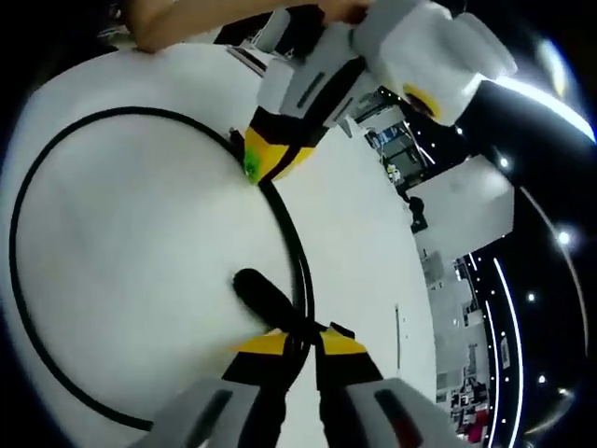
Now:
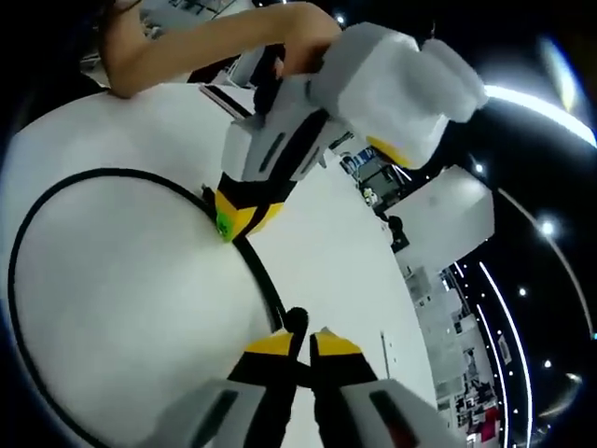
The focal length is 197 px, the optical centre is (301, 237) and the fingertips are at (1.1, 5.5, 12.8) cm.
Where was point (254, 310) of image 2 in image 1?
[276, 259]
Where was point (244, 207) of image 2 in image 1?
[277, 143]
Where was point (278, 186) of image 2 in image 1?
[310, 130]
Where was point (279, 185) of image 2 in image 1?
[311, 129]
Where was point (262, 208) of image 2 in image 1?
[293, 150]
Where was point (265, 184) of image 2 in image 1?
[300, 122]
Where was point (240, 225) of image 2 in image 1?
[268, 165]
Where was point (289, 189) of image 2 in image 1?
[321, 134]
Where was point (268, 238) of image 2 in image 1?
[293, 188]
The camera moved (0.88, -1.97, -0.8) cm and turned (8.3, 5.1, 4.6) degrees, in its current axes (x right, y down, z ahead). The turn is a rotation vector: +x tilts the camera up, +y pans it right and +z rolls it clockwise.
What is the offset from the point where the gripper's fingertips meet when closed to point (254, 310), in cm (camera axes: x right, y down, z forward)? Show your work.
In image 1: (276, 259)
Lens distortion: too large to triangulate
Depth by eye ≈ 14.5 cm
Right of the camera ≈ -3.7 cm
Down from the camera ≈ 5.8 cm
From the fingertips = (right, down, depth) - fingertips = (-3.7, 5.8, 14.5) - (1.1, 5.5, 12.8) = (-4.8, 0.3, 1.7) cm
Between the fingers? no
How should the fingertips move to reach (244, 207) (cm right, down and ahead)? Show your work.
In image 1: (277, 143)
Lens distortion: too large to triangulate
Depth by eye ≈ 13.6 cm
Right of the camera = (x - centre x) × depth / focal length = (244 - 301) × 13.6 / 197 = -3.9 cm
Down from the camera = (y - centre y) × depth / focal length = (207 - 237) × 13.6 / 197 = -2.1 cm
From the fingertips = (right, down, depth) - fingertips = (-3.9, -2.1, 13.6) - (1.1, 5.5, 12.8) = (-5.0, -7.6, 0.8) cm
Between the fingers? no
